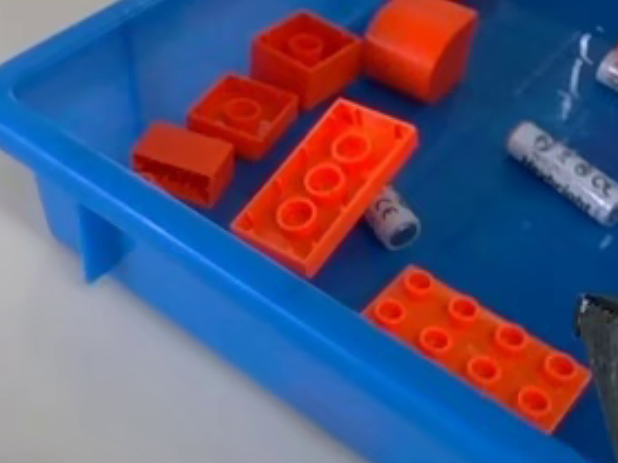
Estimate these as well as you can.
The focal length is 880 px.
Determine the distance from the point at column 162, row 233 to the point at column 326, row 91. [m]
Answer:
0.138 meters
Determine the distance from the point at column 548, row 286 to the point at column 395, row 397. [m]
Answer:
0.111 meters
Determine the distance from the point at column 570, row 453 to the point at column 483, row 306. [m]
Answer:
0.100 meters
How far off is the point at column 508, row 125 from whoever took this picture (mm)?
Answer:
336 millimeters
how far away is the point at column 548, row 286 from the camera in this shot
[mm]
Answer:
278 millimeters
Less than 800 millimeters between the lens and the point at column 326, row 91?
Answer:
yes
